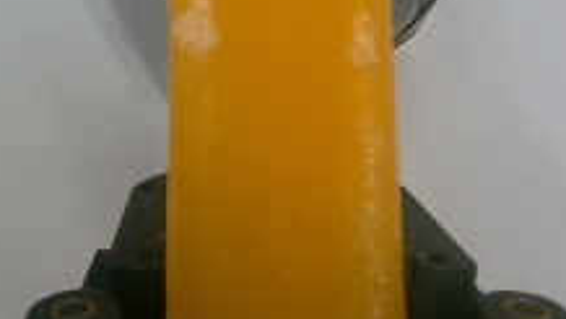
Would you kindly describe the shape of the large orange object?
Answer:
It looks like a long, straight-sided block with rounded edges.
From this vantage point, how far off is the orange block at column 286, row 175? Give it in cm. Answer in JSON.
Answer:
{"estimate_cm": 7.3}
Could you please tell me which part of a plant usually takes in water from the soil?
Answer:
The roots.
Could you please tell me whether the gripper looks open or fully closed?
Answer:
The gripper looks at least partly open, as its dark parts are apart on either side of the photo.
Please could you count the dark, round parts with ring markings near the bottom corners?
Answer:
There are two of them, one near each bottom corner.
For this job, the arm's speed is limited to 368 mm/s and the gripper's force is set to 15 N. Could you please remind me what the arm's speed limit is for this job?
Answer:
The arm's speed limit is 368 mm/s.
